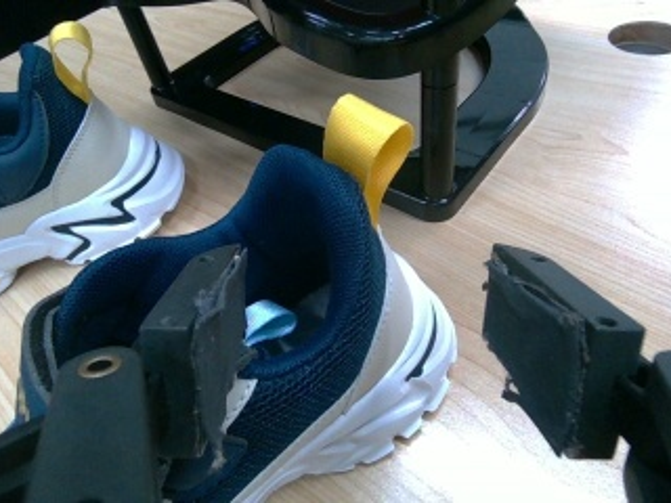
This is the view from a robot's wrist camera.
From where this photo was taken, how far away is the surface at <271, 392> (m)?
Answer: 0.11
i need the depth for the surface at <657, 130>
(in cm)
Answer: 27
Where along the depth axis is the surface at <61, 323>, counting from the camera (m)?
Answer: 0.12
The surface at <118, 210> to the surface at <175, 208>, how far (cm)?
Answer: 4
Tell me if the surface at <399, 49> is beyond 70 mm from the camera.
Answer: yep
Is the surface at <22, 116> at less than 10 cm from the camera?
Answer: nope
